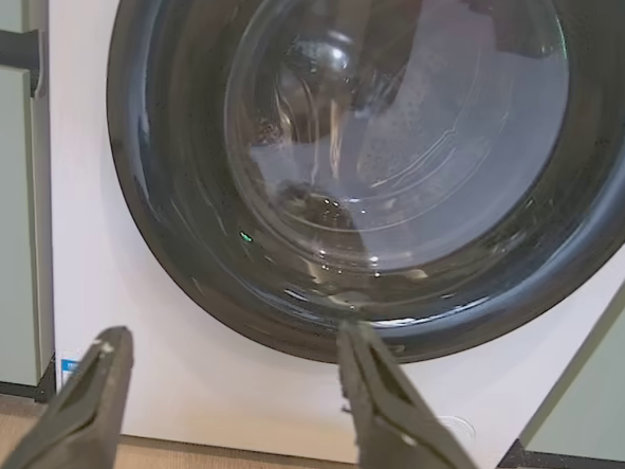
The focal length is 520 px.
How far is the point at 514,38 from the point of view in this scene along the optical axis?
0.463 m

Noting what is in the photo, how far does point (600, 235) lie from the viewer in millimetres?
508

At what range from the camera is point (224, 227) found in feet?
1.604

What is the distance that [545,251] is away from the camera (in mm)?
518

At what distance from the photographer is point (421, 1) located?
0.443m

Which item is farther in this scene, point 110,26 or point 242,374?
point 242,374

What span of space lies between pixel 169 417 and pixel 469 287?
385 mm

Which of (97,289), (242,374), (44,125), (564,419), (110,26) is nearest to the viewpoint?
(110,26)

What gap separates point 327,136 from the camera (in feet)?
1.614

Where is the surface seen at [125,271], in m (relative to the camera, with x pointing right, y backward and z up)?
(-0.191, -0.511, -0.038)

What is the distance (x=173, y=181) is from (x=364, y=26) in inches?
8.06

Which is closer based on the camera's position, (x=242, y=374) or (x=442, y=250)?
(x=442, y=250)

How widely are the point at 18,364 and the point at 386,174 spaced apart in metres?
0.475

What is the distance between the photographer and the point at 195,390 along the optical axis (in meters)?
0.599

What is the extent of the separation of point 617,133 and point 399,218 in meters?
0.195

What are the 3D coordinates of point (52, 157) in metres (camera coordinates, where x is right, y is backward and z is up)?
(-0.234, -0.450, 0.070)

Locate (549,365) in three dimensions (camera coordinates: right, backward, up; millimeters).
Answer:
(277, -635, -156)

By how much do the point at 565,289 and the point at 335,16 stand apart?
332mm

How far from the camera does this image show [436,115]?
49.3 cm

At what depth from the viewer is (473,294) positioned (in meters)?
0.533

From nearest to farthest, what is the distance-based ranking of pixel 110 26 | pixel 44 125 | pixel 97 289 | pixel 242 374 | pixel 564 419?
pixel 110 26 < pixel 44 125 < pixel 97 289 < pixel 242 374 < pixel 564 419

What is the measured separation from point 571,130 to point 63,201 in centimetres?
46.2
